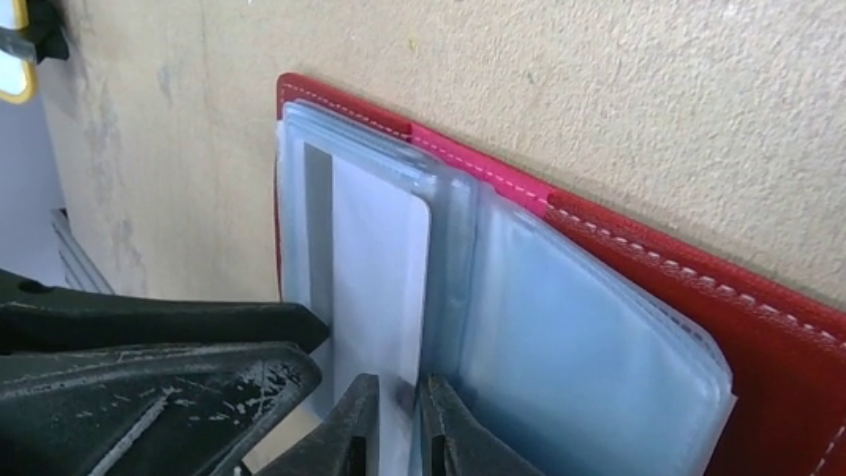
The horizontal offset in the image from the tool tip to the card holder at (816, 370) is 0.057 meters to the right.
